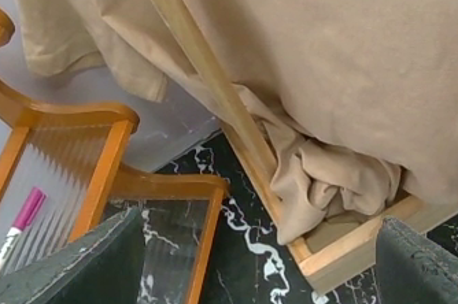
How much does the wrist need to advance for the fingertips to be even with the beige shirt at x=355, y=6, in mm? 137 mm.
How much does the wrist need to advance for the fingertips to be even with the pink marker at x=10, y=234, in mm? 169 mm.
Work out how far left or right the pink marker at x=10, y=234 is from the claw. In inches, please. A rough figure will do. Left 9 in.
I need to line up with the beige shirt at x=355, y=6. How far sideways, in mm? Right 45 mm.
